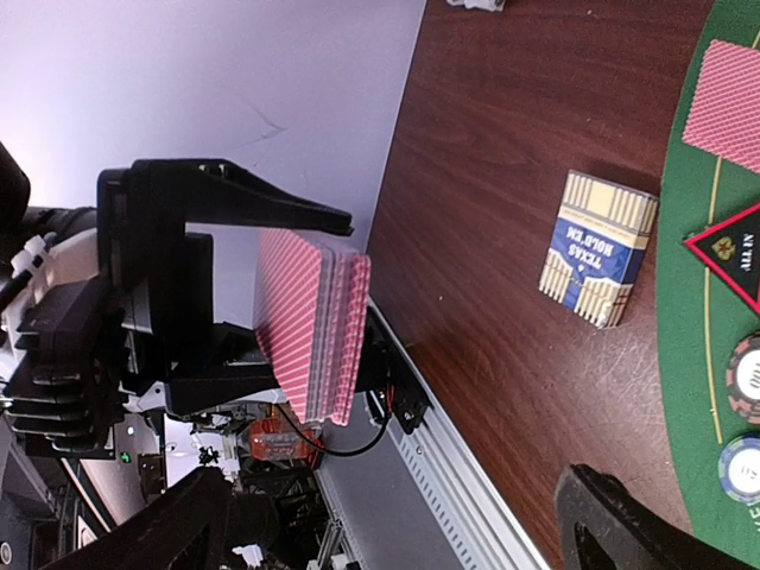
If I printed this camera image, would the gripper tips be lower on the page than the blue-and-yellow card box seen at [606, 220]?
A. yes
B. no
A
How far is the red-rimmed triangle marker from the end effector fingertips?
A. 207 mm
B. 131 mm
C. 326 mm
A
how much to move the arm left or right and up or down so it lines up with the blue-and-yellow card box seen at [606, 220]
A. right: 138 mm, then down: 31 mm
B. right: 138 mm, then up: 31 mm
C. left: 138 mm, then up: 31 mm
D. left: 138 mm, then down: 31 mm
B
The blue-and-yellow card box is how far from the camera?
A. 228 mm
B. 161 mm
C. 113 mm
A
